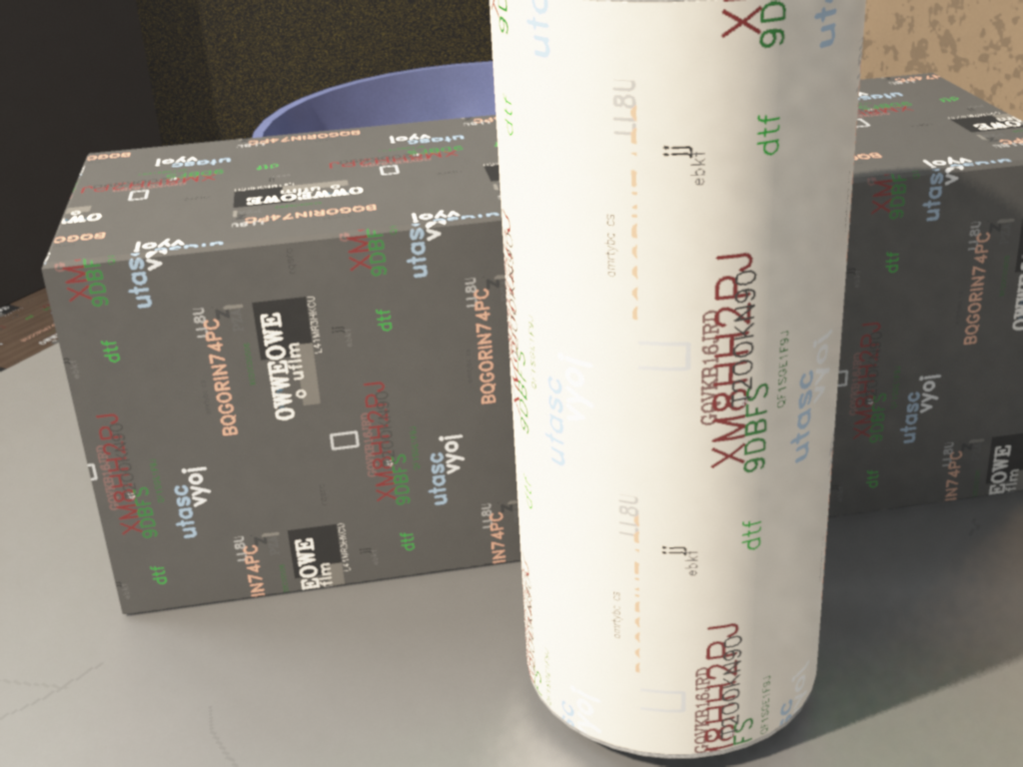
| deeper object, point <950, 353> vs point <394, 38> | Point <394, 38> |
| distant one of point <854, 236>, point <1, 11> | Point <1, 11> |
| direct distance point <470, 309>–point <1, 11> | 193.2 cm |
